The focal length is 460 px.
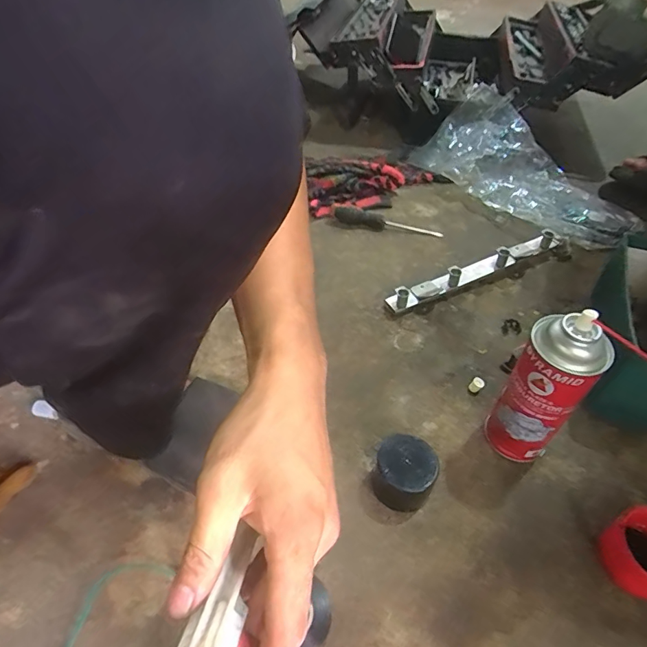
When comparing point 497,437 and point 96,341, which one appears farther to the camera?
point 497,437

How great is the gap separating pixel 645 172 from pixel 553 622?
0.76 metres

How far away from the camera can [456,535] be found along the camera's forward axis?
425 millimetres

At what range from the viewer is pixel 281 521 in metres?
0.22

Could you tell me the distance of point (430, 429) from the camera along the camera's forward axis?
0.51 meters

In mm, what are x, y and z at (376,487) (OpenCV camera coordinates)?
(54, 166, 456)

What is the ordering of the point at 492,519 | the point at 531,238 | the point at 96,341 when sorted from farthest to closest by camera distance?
the point at 531,238 > the point at 492,519 > the point at 96,341

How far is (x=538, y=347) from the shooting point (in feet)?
1.24

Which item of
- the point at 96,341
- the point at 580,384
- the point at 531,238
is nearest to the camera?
the point at 96,341

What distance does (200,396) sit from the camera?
456mm

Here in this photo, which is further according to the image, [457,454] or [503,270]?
[503,270]

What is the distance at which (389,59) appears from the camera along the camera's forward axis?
897 mm

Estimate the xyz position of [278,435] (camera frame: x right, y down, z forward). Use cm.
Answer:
(-2.4, 6.0, 24.4)

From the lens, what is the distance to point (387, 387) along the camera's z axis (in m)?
0.54

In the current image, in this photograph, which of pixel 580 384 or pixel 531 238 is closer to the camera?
pixel 580 384

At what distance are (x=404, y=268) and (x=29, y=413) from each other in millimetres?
516

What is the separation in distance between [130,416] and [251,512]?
15.2 cm

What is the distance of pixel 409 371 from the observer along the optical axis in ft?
1.84

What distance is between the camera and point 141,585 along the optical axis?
0.40 meters

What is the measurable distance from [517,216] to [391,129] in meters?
0.40

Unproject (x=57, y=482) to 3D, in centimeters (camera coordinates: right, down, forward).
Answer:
(-26.4, 15.9, 46.3)

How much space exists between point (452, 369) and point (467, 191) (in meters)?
0.41

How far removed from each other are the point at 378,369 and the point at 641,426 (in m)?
0.30
